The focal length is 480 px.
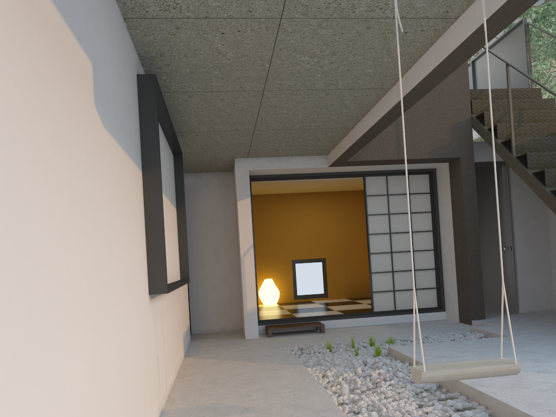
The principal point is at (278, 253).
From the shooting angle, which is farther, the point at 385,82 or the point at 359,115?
the point at 359,115

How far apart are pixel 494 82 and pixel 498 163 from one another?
5.97ft

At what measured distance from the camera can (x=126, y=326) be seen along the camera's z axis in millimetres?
2077

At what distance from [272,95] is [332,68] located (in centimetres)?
60

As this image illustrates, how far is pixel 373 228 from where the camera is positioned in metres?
6.47

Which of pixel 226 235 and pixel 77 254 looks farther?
pixel 226 235

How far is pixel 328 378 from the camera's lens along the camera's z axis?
12.4 feet

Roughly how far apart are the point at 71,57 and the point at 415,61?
242 centimetres

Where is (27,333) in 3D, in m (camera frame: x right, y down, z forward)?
(-0.54, 0.17, 1.04)

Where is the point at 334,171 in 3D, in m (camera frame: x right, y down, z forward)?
(0.74, -1.07, 6.28)

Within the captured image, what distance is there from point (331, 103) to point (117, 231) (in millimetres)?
2548

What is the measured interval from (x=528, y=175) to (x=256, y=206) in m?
5.09

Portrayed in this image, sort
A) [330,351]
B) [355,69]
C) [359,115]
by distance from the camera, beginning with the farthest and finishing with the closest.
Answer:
[330,351], [359,115], [355,69]

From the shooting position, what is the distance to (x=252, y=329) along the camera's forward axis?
18.9ft

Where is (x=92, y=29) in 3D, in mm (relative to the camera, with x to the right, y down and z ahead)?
(-689, -835, 1781)

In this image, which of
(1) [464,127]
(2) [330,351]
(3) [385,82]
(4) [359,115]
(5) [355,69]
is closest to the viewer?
(5) [355,69]

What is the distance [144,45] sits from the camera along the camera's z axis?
2.75 m

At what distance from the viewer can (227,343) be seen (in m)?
5.50

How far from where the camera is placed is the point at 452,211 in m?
6.09

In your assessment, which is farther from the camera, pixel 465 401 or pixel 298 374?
pixel 298 374

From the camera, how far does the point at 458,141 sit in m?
5.81

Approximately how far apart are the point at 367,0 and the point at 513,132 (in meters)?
3.35

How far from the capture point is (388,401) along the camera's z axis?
3048mm
